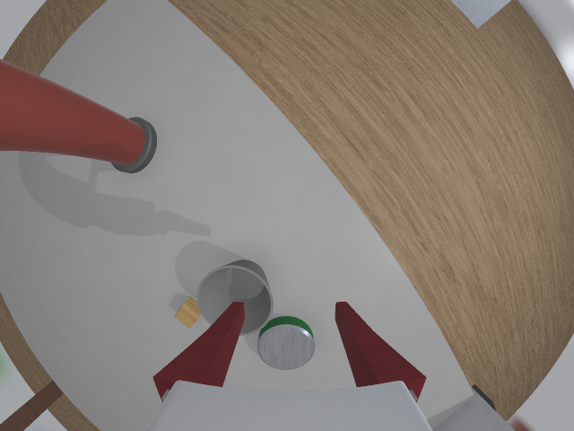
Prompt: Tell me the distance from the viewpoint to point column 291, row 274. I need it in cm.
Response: 33.3 centimetres

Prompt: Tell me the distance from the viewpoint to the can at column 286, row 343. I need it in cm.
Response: 30.3 centimetres

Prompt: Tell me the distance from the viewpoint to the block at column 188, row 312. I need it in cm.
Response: 30.3 centimetres

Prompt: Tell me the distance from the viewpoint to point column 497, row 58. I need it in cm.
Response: 114.4 centimetres

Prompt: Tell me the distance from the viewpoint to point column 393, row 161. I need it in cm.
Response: 117.7 centimetres

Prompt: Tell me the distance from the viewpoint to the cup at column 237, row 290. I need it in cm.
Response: 32.9 centimetres

